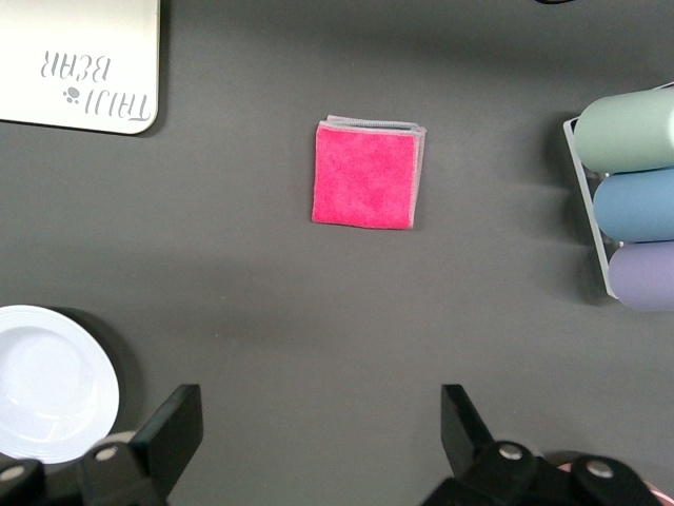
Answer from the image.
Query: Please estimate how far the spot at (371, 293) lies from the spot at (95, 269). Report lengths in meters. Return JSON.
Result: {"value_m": 0.36}
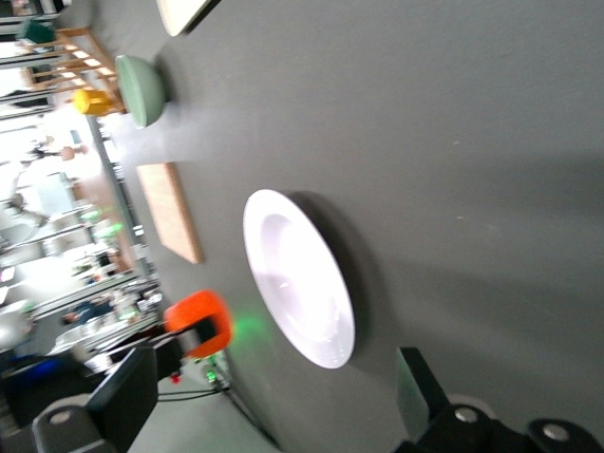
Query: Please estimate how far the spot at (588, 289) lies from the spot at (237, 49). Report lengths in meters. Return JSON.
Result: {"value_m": 0.41}
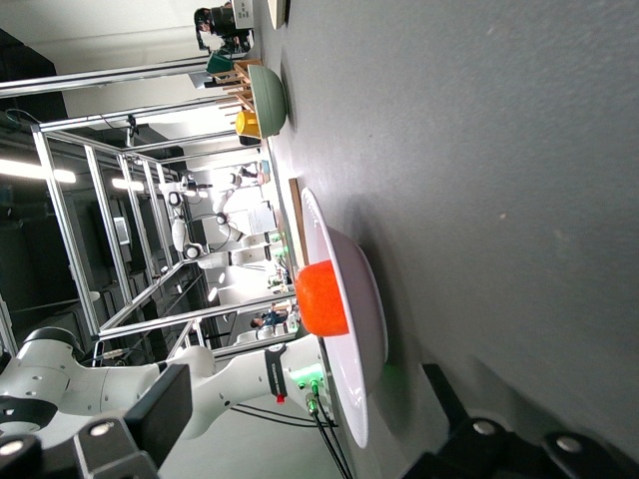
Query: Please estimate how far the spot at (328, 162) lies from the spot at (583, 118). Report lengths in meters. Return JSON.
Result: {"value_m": 0.32}
